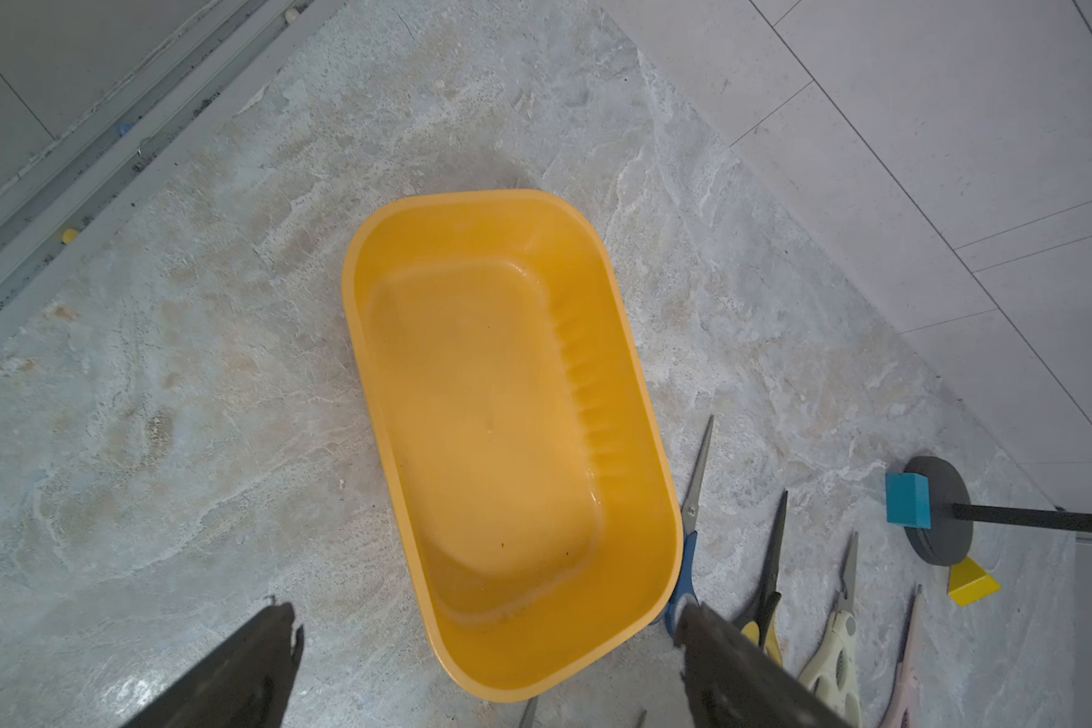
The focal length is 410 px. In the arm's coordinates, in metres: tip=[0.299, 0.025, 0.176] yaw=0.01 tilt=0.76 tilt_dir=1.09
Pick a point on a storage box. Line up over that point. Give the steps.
Storage box: pixel (612, 409)
Spot straight below the gripper: (379, 530)
Offset right in the image ≈ 0.140 m
Offset up in the image ≈ 0.067 m
Image right, in the arm's axes = (cos(yaw), sin(yaw)) = (cos(0.01), sin(0.01)) = (1.000, 0.010)
Image up, in the arm's axes = (-sin(yaw), cos(yaw)) = (-0.010, 1.000)
Move = offset right × image right + offset up × image up = 0.140 × (1.000, 0.010) + 0.067 × (-0.010, 1.000) = (0.139, 0.068) m
Goal = tip + move = (0.299, 0.025) + (0.139, 0.068) = (0.438, 0.093) m
Distance to move = √(0.139² + 0.068²) = 0.155 m
Already lined up (within 0.02 m)? 0.155 ≥ 0.02, so no
